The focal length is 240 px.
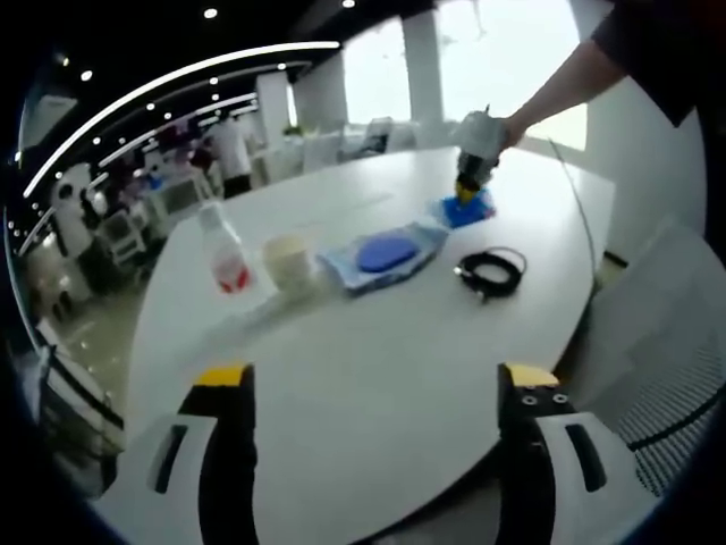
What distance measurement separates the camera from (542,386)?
7.4 centimetres

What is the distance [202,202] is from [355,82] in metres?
3.383

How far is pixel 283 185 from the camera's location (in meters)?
0.948

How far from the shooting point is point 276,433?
18.4 centimetres

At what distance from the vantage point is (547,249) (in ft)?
1.298

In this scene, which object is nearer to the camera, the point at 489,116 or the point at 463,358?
the point at 463,358

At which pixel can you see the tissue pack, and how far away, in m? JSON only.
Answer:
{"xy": [467, 209], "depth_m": 0.438}

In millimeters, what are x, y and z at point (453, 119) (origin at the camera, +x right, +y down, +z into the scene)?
(949, -1758, 2376)

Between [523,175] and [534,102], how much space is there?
0.722m

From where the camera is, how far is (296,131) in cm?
301.0

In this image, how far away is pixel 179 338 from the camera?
0.934 ft

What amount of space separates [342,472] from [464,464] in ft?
0.352

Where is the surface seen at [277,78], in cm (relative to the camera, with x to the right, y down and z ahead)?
(-218.6, -427.3, 389.9)

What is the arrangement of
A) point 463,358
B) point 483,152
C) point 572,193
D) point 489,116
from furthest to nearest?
point 572,193, point 483,152, point 489,116, point 463,358

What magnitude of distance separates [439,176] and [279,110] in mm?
5156

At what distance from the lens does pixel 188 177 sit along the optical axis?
155.8 cm

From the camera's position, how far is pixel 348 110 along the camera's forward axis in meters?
3.847

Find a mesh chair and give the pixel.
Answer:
[669,341]

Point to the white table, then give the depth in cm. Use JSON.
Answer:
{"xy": [363, 363], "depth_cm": 25.2}
